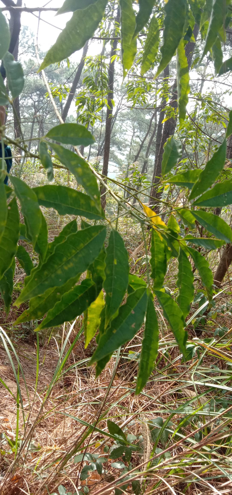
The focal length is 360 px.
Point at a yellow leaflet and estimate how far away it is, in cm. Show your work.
Pixel: (93, 318)
Opposite edges: (85, 348), (101, 290)
Size in the image = √((101 - 85)² + (348 - 290)²) = 60 px
Actual size ≈ 6.0 cm
Distance = focal length × actual size / size in the image = 360 × 6.0 / 60 = 36.0 cm
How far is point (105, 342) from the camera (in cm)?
28.4
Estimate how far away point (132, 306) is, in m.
0.302
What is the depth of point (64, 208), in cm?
28.4
